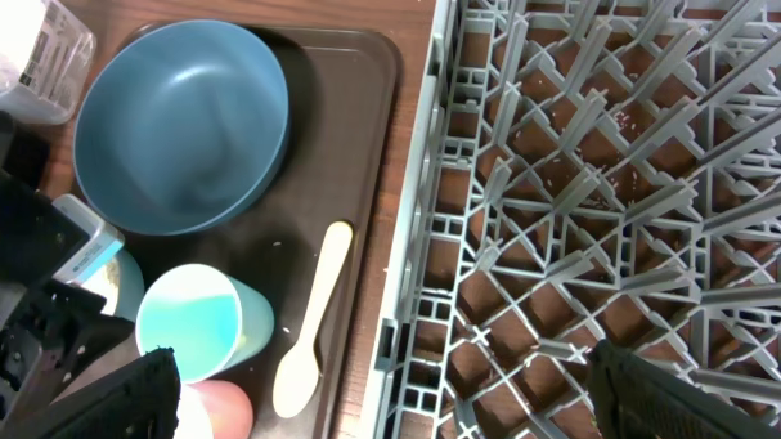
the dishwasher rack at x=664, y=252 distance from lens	30.2 centimeters
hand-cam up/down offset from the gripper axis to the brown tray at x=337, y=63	5.0 centimeters up
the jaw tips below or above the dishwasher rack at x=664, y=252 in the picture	below
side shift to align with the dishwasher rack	20.9 centimeters right
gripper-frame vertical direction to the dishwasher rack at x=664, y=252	down
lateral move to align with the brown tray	3.9 centimeters left
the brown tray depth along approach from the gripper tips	35.9 centimeters
